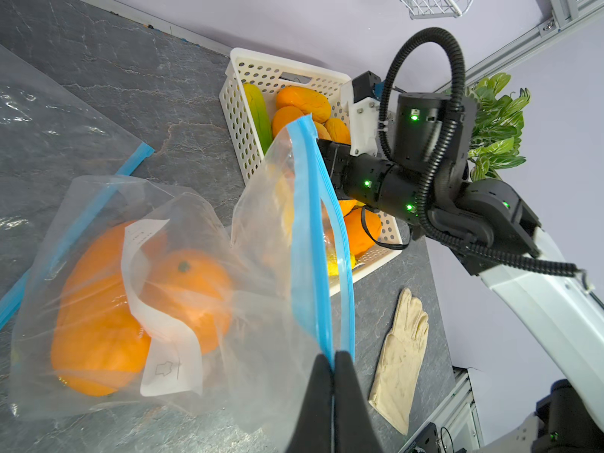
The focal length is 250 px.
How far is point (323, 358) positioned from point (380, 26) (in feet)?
1.870

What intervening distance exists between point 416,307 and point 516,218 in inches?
17.75

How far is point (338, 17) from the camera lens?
443 mm

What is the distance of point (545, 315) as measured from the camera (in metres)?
0.193

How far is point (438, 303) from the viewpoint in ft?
2.209

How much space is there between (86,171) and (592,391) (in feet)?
1.700

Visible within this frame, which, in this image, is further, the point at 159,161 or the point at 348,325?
the point at 159,161

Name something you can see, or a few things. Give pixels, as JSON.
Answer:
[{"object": "blue zipper", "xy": [305, 234]}]

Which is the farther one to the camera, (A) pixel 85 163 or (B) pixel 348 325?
(A) pixel 85 163

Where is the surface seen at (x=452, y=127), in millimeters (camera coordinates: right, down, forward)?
(120, -73, 190)

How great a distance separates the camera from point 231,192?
395mm

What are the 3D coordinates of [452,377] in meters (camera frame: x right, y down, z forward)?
(0.400, 0.373, 0.639)

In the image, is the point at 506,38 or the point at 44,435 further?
the point at 506,38

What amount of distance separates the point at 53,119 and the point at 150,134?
87 mm

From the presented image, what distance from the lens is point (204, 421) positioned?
1.048 ft

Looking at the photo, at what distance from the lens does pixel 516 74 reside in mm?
560

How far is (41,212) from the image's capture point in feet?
0.918

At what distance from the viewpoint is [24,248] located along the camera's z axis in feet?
0.882
